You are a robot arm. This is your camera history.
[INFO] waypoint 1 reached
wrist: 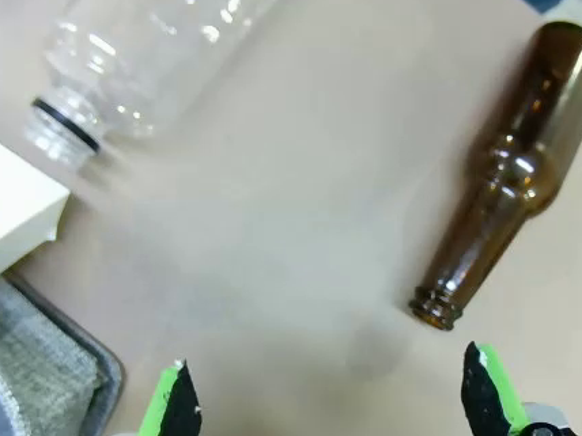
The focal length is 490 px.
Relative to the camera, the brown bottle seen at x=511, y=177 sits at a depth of 22.6 centimetres.
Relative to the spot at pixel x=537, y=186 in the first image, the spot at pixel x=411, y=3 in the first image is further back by 6.0 centimetres.
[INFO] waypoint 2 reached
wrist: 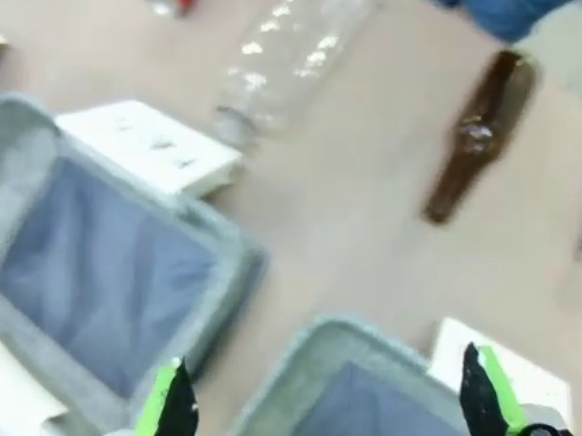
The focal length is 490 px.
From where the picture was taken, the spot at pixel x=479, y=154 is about 41.8 centimetres away.
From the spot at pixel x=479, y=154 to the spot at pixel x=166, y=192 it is 26.8 centimetres.
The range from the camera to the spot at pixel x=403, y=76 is 48.4 centimetres.
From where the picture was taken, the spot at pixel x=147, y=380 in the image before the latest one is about 23.7 centimetres away.
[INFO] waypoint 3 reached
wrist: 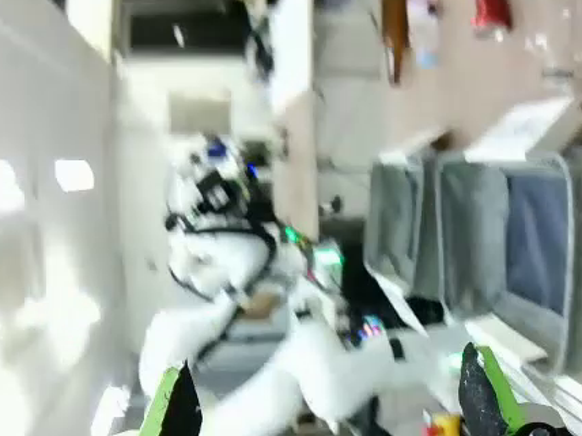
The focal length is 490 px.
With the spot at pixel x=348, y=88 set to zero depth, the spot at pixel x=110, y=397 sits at 177.1 centimetres.
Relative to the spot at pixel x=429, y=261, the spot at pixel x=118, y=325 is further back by 429.3 centimetres.
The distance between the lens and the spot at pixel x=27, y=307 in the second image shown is 44.7 centimetres.
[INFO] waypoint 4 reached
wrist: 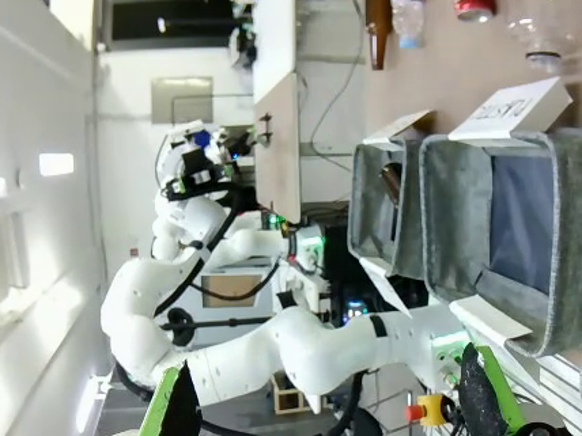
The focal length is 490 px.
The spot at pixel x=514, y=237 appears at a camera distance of 60.0 centimetres.
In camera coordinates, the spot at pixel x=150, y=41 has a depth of 534.8 centimetres.
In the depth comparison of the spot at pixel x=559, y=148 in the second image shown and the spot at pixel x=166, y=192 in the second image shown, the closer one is the spot at pixel x=166, y=192 in the second image shown.
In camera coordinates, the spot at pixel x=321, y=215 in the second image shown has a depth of 45.5 centimetres.
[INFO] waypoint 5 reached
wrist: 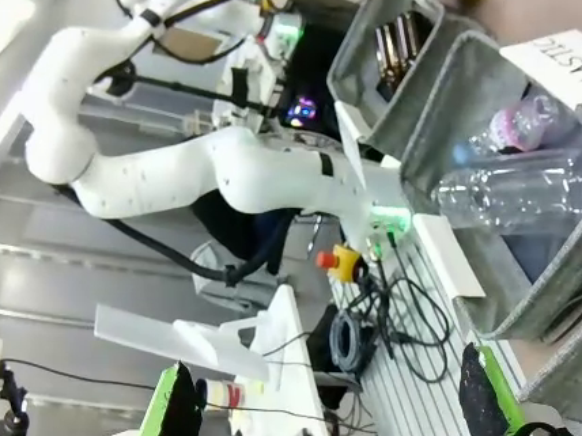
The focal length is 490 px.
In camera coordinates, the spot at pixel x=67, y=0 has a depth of 491.9 centimetres.
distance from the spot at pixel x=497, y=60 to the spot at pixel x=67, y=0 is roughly 570.2 centimetres
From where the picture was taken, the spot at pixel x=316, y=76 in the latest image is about 199.1 centimetres away.
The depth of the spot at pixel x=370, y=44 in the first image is 27.6 centimetres.
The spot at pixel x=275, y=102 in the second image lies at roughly 48.2 centimetres from the camera.
